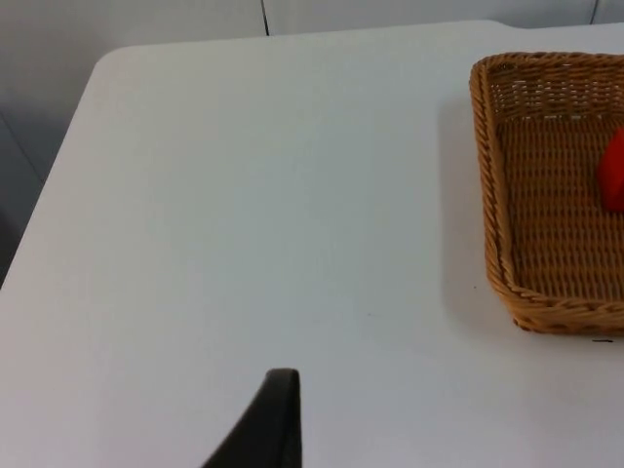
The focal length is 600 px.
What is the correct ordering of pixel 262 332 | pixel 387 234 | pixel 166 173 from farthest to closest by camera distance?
pixel 166 173, pixel 387 234, pixel 262 332

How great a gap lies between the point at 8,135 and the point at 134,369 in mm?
573

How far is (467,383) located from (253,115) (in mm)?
367

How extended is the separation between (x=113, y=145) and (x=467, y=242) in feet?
1.23

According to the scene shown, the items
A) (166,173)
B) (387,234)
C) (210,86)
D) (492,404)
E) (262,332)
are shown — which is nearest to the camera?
(492,404)

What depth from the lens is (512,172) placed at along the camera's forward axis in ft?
1.77

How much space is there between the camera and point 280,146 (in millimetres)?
607

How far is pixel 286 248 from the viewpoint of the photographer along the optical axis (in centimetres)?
51.9

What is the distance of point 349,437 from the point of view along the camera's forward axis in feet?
1.33

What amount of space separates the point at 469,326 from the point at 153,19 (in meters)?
0.53

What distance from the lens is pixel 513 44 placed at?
2.271 feet

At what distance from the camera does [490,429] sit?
402 millimetres

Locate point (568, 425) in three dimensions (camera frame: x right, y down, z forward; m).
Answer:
(0.168, 0.120, 0.400)

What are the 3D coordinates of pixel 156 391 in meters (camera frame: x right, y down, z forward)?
(-0.116, 0.107, 0.440)

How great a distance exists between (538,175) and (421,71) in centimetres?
20.7

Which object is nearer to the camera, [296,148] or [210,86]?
[296,148]

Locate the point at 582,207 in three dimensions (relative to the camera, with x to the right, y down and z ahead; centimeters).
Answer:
(22.3, -3.1, 50.4)

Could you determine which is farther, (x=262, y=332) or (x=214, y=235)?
(x=214, y=235)

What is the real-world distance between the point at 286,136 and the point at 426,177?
0.15 meters

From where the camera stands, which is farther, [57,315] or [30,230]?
[30,230]

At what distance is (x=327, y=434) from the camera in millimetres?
409

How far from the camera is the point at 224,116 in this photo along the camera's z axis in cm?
64.6

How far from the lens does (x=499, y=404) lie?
0.41 metres
